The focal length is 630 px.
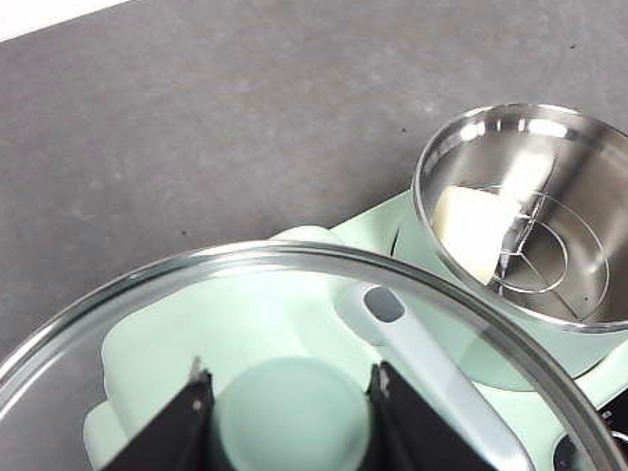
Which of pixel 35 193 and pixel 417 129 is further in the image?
pixel 417 129

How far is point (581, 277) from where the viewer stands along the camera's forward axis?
41.7 centimetres

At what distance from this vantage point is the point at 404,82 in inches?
24.15

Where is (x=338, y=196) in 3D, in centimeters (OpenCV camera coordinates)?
(2.1, -3.3, 53.0)

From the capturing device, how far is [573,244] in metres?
0.423

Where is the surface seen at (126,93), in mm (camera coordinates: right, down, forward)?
(-173, -131, 577)

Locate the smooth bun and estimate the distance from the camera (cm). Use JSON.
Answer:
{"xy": [470, 226], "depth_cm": 38.5}

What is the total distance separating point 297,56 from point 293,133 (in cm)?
10.4

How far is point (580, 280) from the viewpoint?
41.6 cm

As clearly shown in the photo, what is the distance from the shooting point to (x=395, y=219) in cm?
46.8

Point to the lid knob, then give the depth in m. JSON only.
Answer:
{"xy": [290, 438], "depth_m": 0.097}

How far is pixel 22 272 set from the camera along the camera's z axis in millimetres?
464

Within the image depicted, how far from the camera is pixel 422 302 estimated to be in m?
0.185

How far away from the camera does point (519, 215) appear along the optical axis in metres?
0.431

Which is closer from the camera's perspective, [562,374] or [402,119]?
[562,374]

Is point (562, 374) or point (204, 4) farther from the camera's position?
point (204, 4)

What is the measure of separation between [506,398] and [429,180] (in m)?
0.140

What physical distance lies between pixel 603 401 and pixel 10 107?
20.57 inches

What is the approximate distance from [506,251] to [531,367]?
270 mm
